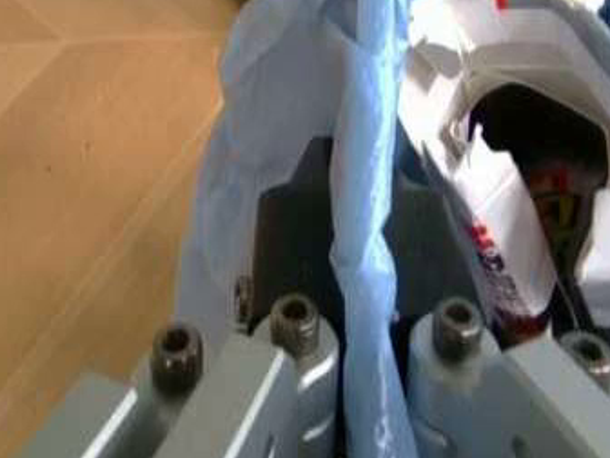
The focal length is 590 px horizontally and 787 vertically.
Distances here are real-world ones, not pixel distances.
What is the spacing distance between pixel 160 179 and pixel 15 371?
15.9 cm

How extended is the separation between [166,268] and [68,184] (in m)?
0.100

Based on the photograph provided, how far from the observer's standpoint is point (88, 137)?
0.504m

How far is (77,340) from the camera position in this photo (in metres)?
0.442

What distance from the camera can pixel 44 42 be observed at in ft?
1.744

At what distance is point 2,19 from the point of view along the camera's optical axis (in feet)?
1.749

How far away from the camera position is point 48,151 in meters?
0.492

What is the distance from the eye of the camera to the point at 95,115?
51.4 centimetres

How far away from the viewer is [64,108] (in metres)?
0.511

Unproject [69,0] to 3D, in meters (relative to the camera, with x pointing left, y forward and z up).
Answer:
(0.228, 0.554, 0.166)

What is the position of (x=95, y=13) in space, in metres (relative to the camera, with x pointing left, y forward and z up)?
(0.202, 0.554, 0.156)

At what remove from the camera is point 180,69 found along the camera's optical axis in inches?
21.63

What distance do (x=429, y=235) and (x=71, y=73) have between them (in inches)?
19.12

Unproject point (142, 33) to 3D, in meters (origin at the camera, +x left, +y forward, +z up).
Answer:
(0.157, 0.556, 0.141)

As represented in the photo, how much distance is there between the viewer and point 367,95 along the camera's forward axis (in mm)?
106
